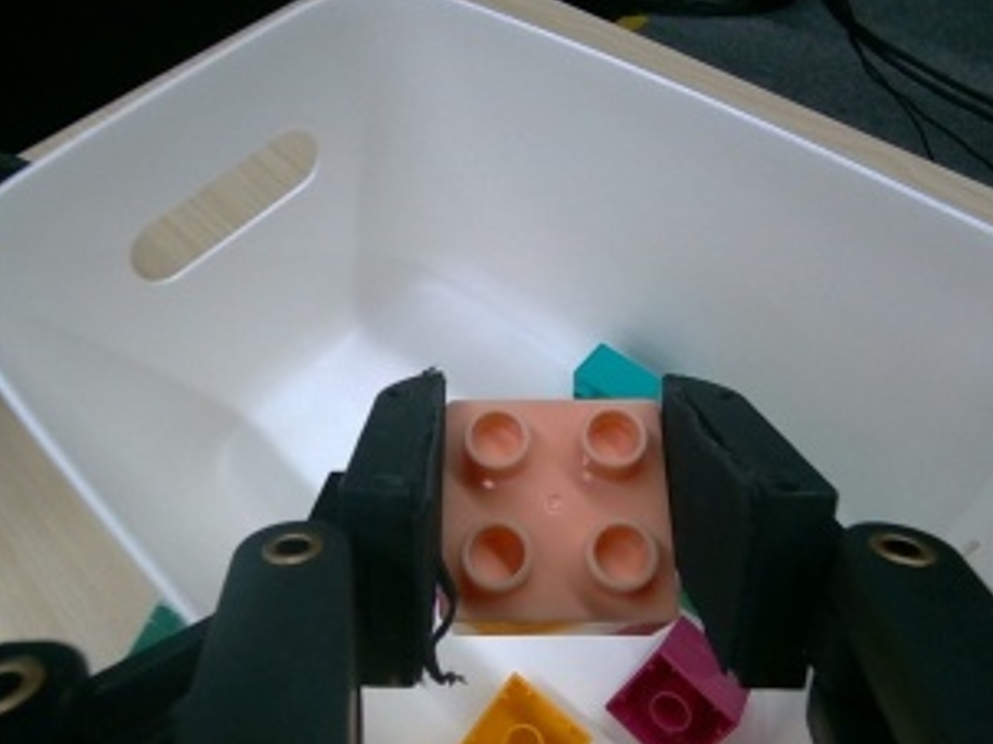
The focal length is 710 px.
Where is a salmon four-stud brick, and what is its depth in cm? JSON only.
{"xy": [552, 522], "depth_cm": 9.5}
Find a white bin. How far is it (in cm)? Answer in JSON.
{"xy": [847, 237], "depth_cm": 19.6}
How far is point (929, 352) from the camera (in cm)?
19.7
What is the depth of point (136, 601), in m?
0.286
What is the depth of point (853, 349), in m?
0.218
